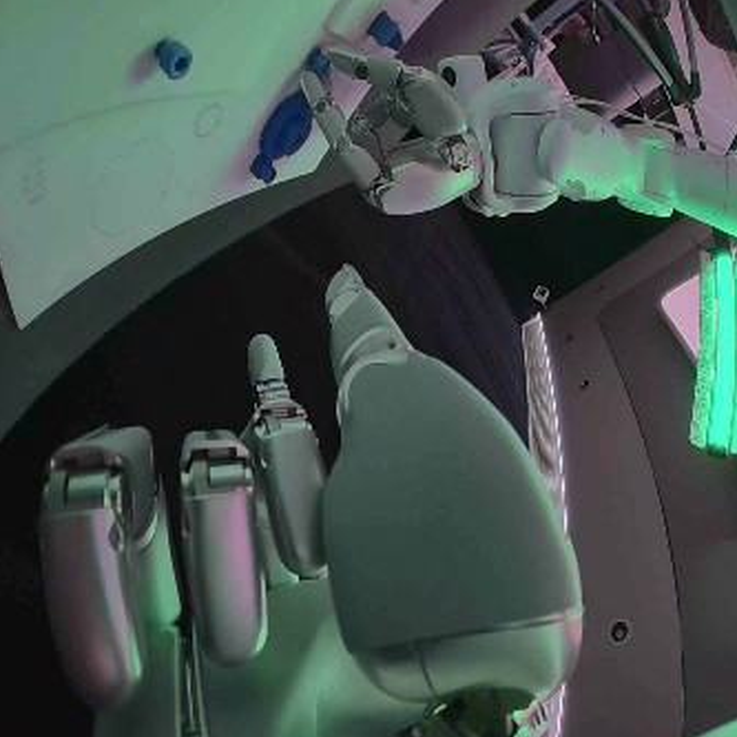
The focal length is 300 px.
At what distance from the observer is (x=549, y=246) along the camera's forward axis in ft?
7.789

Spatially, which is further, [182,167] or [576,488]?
[576,488]

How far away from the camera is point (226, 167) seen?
0.226 metres

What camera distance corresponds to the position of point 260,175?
261 millimetres

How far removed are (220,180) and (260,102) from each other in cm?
6.9

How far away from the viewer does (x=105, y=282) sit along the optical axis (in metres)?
0.189

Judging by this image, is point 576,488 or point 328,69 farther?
point 576,488

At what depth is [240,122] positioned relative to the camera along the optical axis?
0.195 m

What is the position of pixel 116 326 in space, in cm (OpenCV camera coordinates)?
(-25.6, -4.1, 23.8)

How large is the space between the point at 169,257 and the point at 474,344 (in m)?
1.660

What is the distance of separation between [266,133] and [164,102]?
0.382ft

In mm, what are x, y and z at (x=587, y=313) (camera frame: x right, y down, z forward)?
(1941, -427, 2262)

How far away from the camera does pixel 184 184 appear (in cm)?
19.5

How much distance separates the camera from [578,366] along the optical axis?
6.894ft

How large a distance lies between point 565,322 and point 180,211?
297.3 cm

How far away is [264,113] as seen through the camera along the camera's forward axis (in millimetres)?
210

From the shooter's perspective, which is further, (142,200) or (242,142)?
(242,142)

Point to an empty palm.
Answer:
(408,536)
